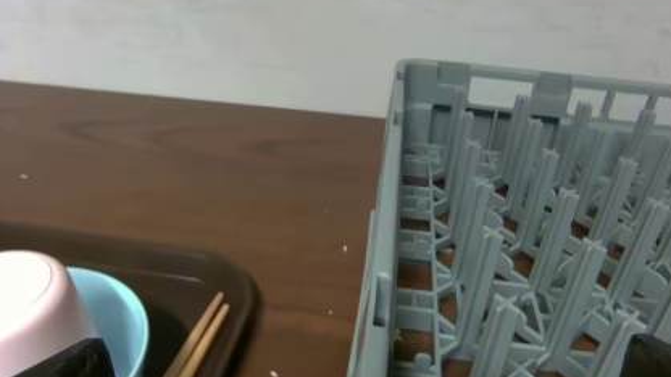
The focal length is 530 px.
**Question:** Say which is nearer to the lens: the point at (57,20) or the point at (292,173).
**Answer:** The point at (292,173).

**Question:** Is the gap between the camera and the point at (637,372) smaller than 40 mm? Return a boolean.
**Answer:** False

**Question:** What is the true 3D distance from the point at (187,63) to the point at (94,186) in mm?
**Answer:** 210 mm.

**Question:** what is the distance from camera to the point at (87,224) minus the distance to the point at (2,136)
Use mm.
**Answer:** -117 mm.

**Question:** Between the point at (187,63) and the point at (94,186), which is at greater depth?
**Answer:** The point at (187,63).

